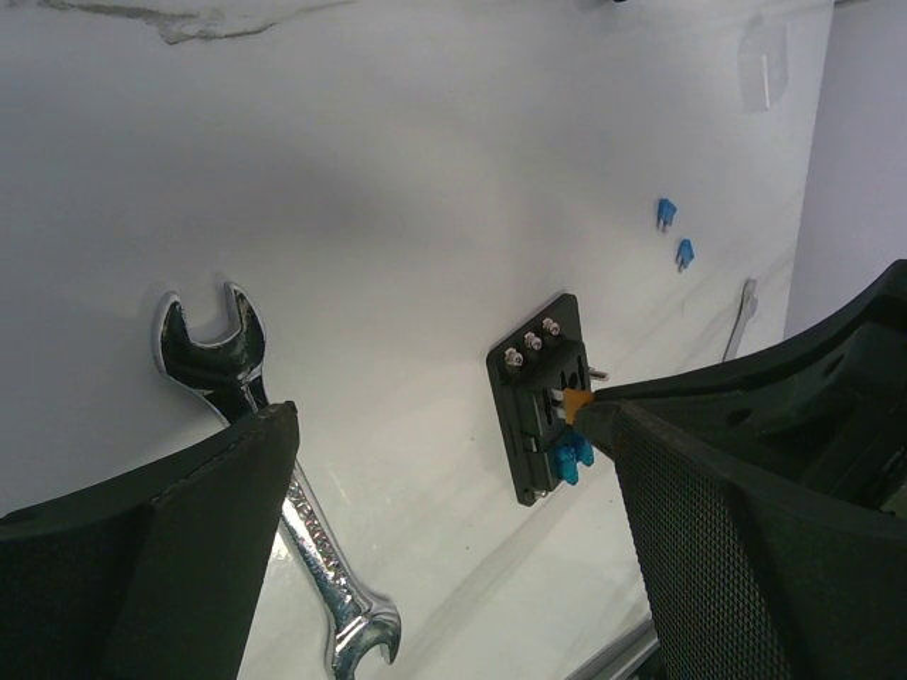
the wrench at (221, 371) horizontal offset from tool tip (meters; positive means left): 0.06
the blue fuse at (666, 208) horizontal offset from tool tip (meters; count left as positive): -0.14
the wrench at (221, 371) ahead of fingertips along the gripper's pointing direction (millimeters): 7
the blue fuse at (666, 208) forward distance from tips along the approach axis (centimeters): 21
